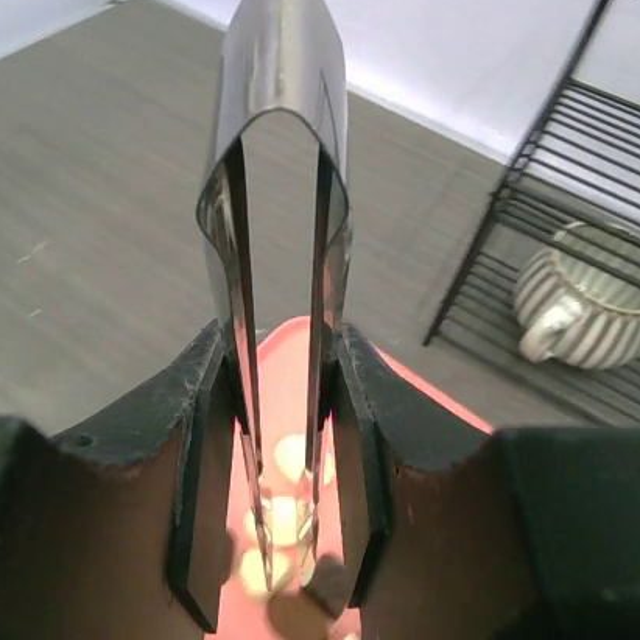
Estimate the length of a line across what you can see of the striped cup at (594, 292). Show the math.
Real size ≈ 9.9 cm
Edge pixels: (561, 360), (621, 239)
Size in pixels = √((621 - 561)² + (360 - 239)²) = 135 px
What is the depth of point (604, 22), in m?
0.527
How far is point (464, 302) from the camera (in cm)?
49.7
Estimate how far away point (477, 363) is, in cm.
46.1
